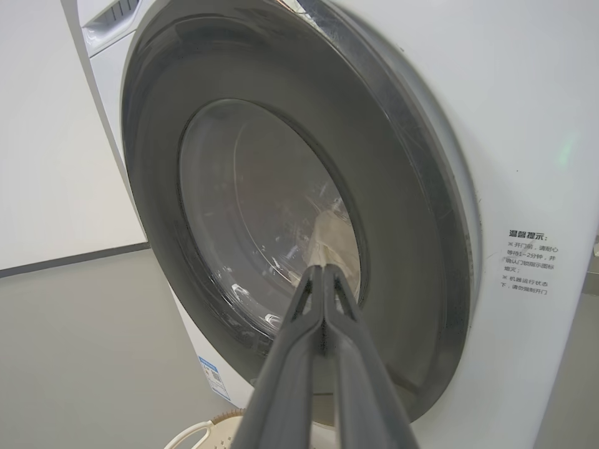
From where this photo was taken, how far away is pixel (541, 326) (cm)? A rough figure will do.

approx. 19 cm

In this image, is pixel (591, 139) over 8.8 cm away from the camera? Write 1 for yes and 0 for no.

1

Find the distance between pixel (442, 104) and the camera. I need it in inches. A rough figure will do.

approx. 7 in

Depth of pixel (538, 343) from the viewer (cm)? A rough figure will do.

approx. 19 cm

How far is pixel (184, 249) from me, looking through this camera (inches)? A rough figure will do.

approx. 17 in

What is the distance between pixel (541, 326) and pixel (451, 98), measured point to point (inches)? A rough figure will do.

approx. 6 in

